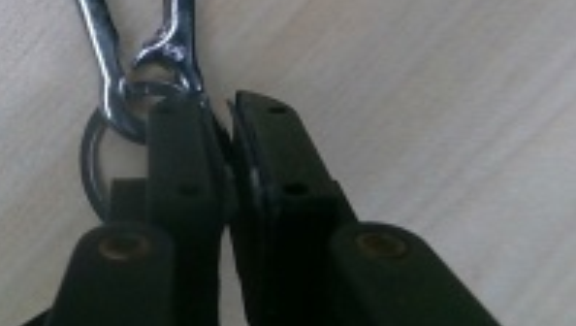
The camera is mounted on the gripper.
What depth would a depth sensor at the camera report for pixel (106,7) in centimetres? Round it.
11 cm.
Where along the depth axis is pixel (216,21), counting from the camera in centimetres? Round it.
12 cm.
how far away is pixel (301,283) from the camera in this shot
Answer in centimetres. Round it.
8 cm.
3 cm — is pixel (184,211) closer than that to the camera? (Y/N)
N.
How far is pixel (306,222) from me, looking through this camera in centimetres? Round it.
8 cm.
